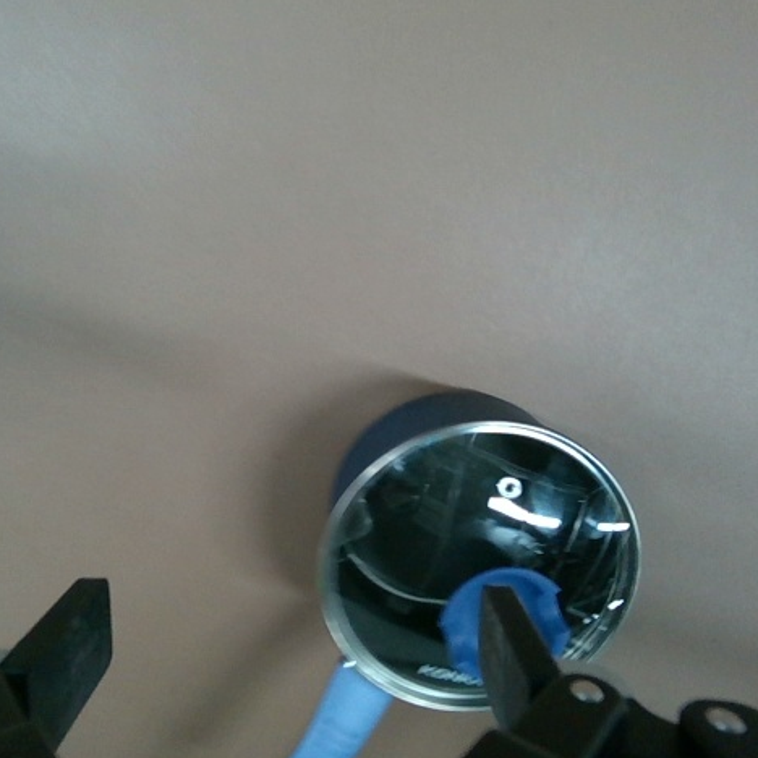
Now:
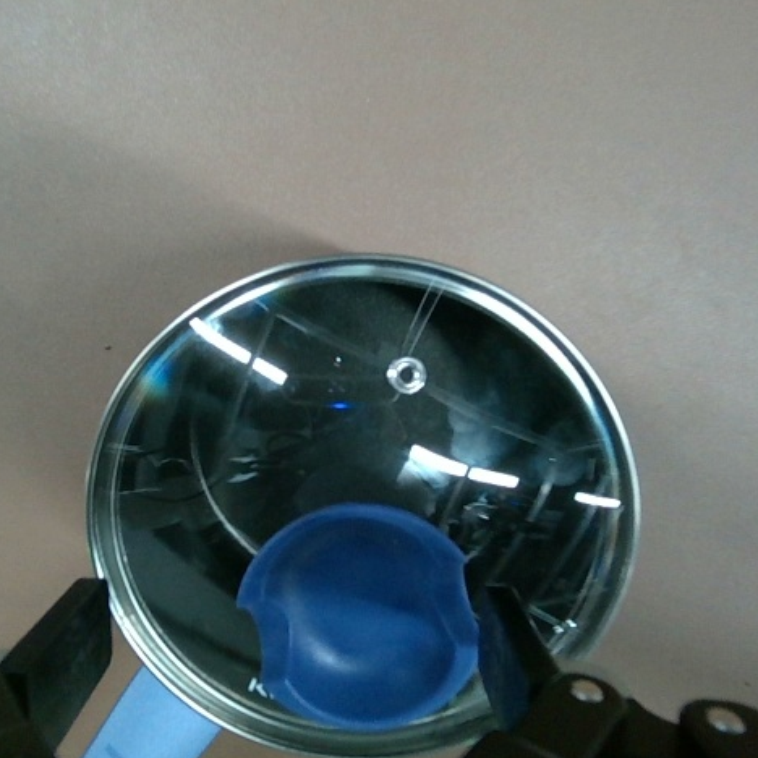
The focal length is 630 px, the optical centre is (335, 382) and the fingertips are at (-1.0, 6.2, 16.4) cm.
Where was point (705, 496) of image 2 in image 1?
[677, 519]
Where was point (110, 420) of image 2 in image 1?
[330, 543]
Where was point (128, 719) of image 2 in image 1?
[337, 700]
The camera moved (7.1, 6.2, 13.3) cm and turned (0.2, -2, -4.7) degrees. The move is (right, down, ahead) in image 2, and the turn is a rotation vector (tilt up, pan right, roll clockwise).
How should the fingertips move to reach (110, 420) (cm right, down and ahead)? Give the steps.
In image 1: (330, 543)
Lens distortion: small
With the camera's turn undone = (330, 543) rotated by (-0.2, 2, 4.7) degrees = (339, 545)
Disparity in x = 339 − 110 = 229 px
Pixels from centre = 339 − 335 = 4 px
Depth = (focal length × move right − pixels from centre × move ahead) ÷ disparity = (630 × 7.1 − 4 × 13.3) ÷ 229 = (4473 − 53.2) ÷ 229 = 4419.8 ÷ 229 = 19.3 cm
Right of the camera = (x − centre x) × depth ÷ focal length = (110 − 335) × 19.3 ÷ 630 = -6.9 cm
Down from the camera = (y − centre y) × depth ÷ focal length = (420 − 382) × 19.3 ÷ 630 = 1.2 cm
From the fingertips = (right, down, depth) − fingertips = (-6.9, 1.2, 19.3) − (-1.0, 6.2, 16.4) = (-5.9, -5.0, 2.9) cm
Between the fingers? no
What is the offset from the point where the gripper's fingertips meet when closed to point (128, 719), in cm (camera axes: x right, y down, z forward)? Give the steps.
In image 1: (337, 700)
Lens distortion: small
With the camera's turn undone = (337, 700) rotated by (-0.2, 2, 4.7) degrees = (333, 703)
Disparity in x = 333 − 128 = 205 px
Pixels from centre = 333 − 335 = -2 px
Depth = (focal length × move right − pixels from centre × move ahead) ÷ disparity = (630 × 7.1 − (-2) × 13.3) ÷ 205 = (4473 − (-26.6)) ÷ 205 = 4499.6 ÷ 205 = 21.9 cm
Right of the camera = (x − centre x) × depth ÷ focal length = (128 − 335) × 21.9 ÷ 630 = -7.2 cm
Down from the camera = (y − centre y) × depth ÷ focal length = (719 − 382) × 21.9 ÷ 630 = 11.7 cm
From the fingertips = (right, down, depth) − fingertips = (-7.2, 11.7, 21.9) − (-1.0, 6.2, 16.4) = (-6.2, 5.5, 5.5) cm
Between the fingers? no
